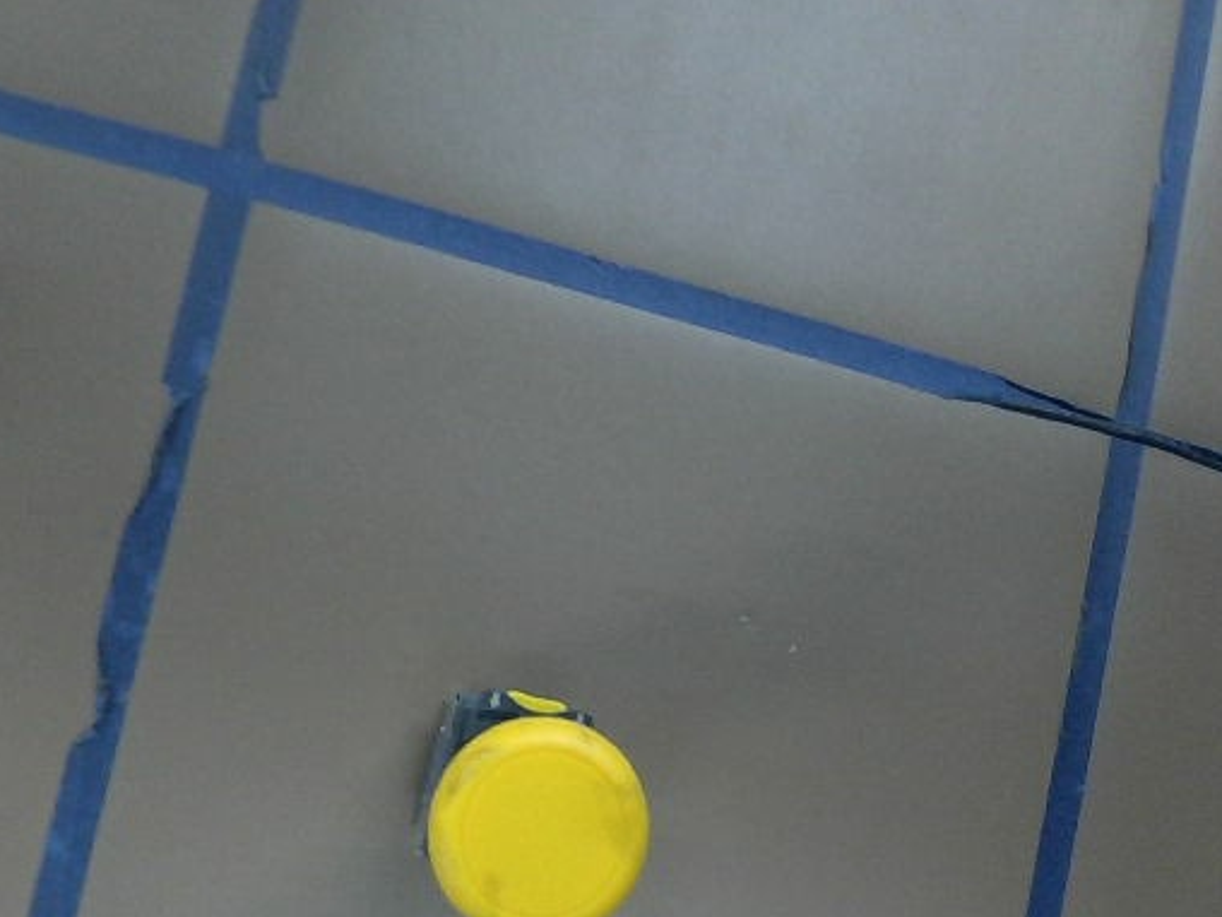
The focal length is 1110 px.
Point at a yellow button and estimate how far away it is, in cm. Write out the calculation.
Location: (540, 812)
Edges: (429, 829), (648, 829)
Size in the image = 648 − 429 = 219 px
True size ≈ 3.8 cm
Depth = focal length × true size ÷ size in the image = 1110 × 3.8 ÷ 219 = 19.3 cm
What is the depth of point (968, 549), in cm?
29.1
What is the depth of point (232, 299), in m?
0.258
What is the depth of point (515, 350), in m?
0.270
